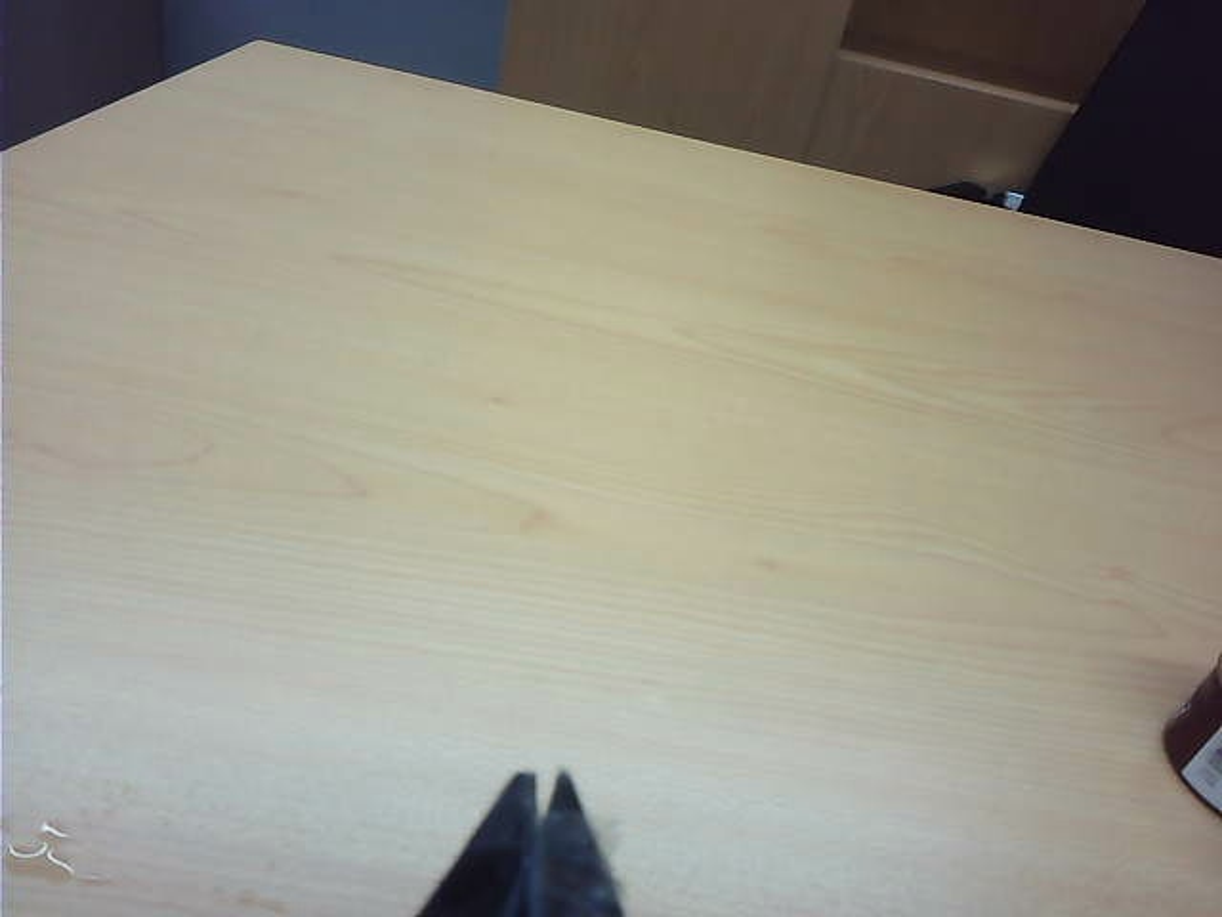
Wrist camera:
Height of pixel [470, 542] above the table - 0.0 in
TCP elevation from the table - 5.3 in
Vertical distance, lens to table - 8.6 in
